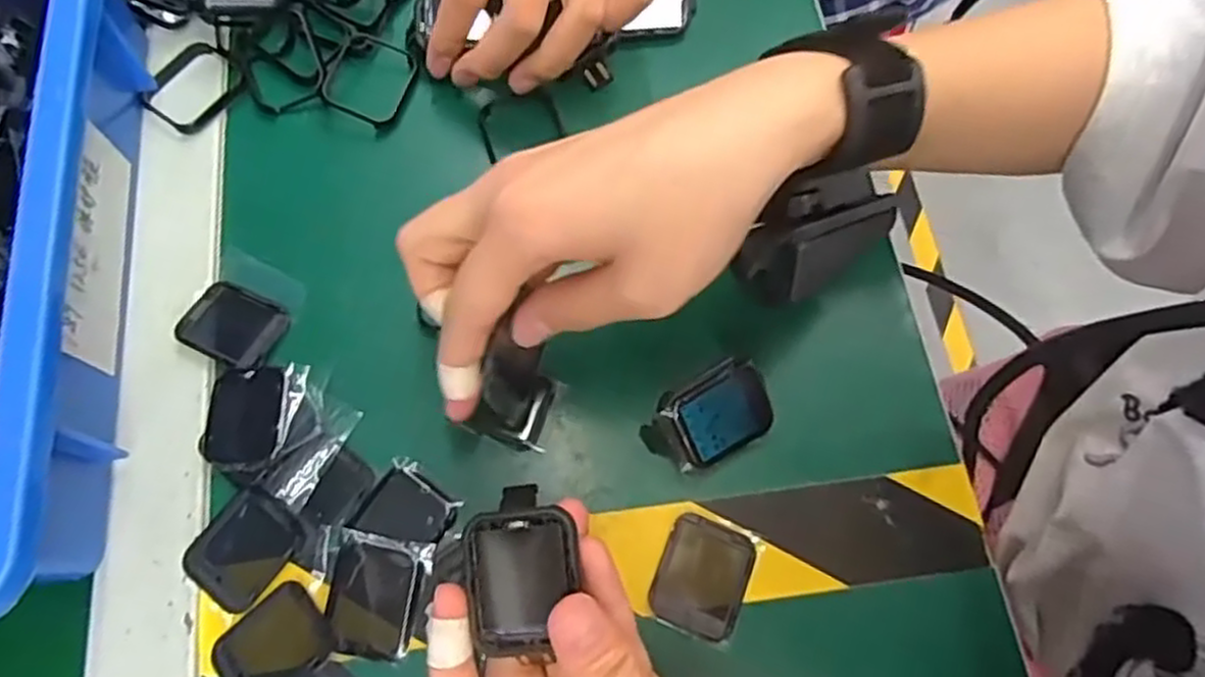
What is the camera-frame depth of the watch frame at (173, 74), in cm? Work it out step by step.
Edges: (160, 120), (228, 52)
Real size across the view ≈ 4.6 cm
Size in pixels = sqrt((228 - 160)^2 + (120 - 52)^2) = 96 px
Focal length ≈ 750 px
Depth = focal length * real size / size in pixels = 750 * 4.6 / 96 = 35.9 cm
